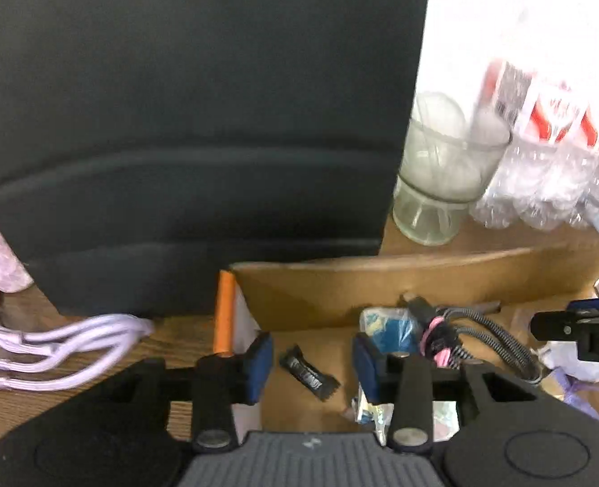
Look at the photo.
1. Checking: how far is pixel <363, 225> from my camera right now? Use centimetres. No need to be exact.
18 centimetres.
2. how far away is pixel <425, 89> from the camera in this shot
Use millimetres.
234 millimetres.
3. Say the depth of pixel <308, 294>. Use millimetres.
187 millimetres.
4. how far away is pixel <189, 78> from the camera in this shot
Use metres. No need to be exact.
0.12 metres.
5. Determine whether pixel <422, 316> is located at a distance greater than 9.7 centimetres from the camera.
Yep.
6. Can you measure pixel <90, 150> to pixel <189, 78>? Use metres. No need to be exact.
0.06 metres.
